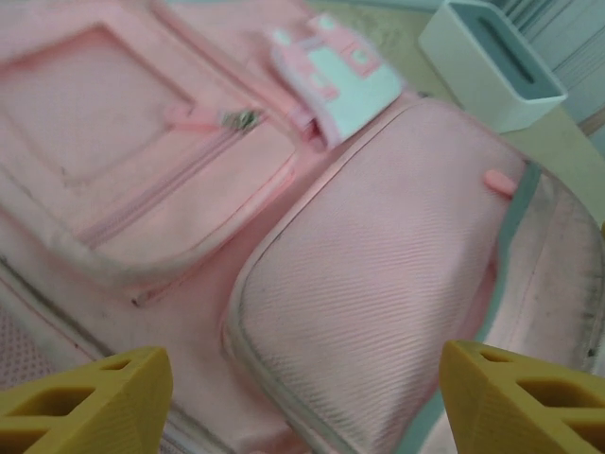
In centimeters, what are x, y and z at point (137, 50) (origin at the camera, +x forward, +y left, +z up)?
(18.4, 8.1, 8.8)

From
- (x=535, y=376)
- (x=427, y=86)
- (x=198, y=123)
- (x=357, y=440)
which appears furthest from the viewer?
(x=427, y=86)

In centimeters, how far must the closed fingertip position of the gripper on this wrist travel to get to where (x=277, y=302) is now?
5.5

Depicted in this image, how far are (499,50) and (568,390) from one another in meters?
0.512

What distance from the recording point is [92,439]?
0.204 feet

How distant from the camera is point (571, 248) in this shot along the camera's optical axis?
0.700 ft

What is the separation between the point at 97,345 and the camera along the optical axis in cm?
14.0

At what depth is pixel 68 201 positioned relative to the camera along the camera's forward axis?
5.64 inches

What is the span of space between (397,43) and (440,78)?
0.248ft

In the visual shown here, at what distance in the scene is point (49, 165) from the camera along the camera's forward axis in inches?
5.85

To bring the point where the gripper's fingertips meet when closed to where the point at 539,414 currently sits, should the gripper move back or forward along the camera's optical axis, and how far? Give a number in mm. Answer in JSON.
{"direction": "back", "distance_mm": 34}

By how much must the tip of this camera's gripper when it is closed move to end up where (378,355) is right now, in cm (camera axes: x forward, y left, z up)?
(5.7, -3.2, -1.9)

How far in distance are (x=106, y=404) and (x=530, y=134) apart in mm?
604

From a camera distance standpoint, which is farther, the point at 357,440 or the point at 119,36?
the point at 119,36

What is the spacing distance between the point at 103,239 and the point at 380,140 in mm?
157

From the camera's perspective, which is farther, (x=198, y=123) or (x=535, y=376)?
(x=198, y=123)

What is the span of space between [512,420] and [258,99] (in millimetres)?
177

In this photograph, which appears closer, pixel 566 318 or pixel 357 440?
pixel 357 440

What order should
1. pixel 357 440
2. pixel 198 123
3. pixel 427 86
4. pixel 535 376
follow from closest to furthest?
pixel 535 376 < pixel 357 440 < pixel 198 123 < pixel 427 86

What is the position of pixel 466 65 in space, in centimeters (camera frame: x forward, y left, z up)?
(46.1, -21.2, 20.0)

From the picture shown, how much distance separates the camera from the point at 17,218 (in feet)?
0.450

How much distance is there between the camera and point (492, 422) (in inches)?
2.75

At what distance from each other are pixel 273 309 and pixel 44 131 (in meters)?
0.122

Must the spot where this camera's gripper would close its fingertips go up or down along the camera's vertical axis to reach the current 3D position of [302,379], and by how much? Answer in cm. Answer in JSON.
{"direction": "down", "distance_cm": 2.3}

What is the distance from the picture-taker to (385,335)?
0.511 feet

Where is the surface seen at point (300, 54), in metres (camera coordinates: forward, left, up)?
(0.226, -0.001, 0.105)

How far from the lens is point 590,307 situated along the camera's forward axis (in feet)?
0.645
